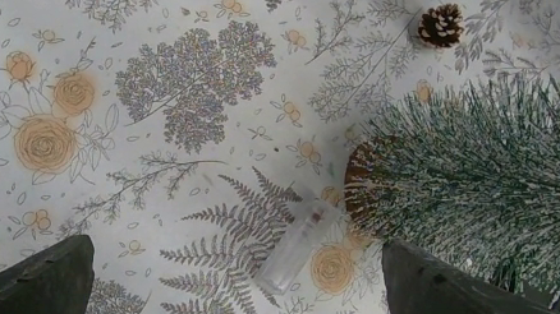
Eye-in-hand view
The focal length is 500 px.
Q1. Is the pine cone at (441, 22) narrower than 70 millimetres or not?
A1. Yes

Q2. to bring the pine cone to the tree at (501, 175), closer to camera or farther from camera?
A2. Closer

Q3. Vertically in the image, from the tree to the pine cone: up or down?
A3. Up

